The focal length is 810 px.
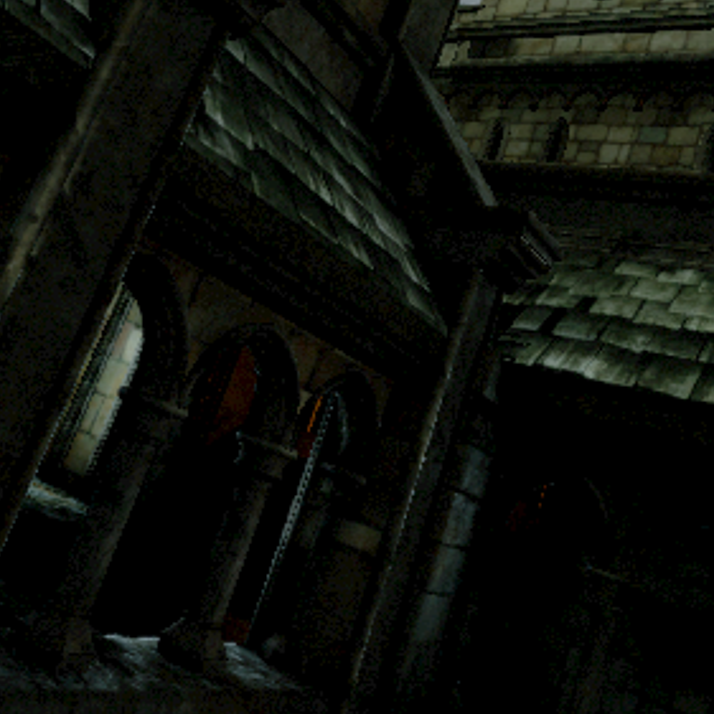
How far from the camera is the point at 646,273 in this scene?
21.5 ft

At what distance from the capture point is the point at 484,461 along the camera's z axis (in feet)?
19.6

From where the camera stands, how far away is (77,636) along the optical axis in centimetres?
401

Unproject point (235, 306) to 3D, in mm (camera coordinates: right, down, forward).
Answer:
(-655, -306, 4359)

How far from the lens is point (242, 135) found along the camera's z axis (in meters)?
4.07

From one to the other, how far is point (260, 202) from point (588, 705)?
3.70 metres

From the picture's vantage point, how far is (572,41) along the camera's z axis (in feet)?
38.5

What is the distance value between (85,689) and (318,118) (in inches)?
142

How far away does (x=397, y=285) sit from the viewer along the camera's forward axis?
5.14m

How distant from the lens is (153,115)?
3236 millimetres

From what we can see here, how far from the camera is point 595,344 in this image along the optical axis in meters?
5.86

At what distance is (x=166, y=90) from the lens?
326 cm

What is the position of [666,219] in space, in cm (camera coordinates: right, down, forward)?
(274, -126, 711)

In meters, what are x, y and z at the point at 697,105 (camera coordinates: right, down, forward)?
(4.62, -3.47, 10.66)

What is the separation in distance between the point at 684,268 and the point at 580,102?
5.97 meters
